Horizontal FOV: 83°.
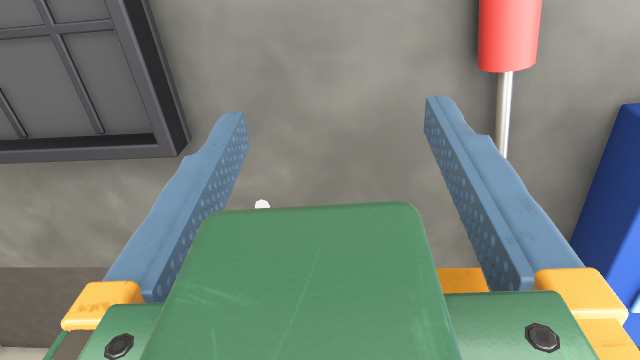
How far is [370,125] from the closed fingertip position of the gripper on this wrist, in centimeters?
5.9

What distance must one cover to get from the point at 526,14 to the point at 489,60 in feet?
0.077

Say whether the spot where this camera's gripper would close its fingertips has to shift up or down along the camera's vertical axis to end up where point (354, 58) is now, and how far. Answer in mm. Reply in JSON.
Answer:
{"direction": "up", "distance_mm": 40}

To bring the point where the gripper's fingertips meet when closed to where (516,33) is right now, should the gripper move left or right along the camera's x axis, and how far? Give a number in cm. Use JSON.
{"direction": "right", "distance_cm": 8.1}

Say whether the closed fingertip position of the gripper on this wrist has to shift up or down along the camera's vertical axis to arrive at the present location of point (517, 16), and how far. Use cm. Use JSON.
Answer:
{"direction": "up", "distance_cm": 4.4}

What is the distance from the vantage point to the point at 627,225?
0.196 m

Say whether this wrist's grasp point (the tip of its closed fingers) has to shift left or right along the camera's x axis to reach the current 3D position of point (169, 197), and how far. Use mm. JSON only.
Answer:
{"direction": "left", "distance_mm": 53}

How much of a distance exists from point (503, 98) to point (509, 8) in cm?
4.6

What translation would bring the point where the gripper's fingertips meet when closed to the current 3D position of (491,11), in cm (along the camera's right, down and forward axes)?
(7.0, -4.8, -0.5)

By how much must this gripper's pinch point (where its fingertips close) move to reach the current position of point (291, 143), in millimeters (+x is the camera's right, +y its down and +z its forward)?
(-25, 4, 65)

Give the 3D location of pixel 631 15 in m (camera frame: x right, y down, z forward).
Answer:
(0.151, -0.080, 0.176)

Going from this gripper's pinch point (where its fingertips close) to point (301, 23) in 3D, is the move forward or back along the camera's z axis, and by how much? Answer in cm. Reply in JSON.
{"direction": "forward", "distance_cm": 2.5}

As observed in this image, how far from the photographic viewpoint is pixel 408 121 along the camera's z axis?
0.216 m

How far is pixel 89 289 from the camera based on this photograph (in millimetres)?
81

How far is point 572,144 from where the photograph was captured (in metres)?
0.215

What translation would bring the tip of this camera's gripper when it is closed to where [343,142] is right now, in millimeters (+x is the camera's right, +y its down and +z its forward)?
(8, 3, 61)

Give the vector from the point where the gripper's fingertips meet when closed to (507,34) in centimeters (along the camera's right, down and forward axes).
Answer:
(7.7, -3.8, -0.4)

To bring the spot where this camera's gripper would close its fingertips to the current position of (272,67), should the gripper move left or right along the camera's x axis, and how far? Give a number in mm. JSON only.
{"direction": "left", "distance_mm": 33}

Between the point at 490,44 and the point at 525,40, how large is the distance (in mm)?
14

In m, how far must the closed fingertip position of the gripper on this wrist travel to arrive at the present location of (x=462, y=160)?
0.068
